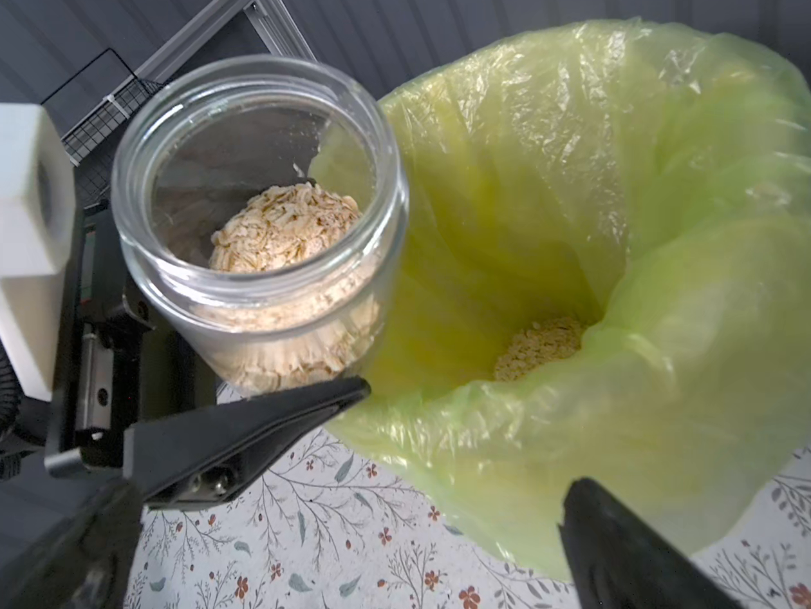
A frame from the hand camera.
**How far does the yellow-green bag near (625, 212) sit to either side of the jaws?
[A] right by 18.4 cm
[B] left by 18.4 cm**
[A] right by 18.4 cm

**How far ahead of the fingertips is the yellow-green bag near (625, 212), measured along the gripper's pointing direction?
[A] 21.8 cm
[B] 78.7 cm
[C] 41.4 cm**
[A] 21.8 cm

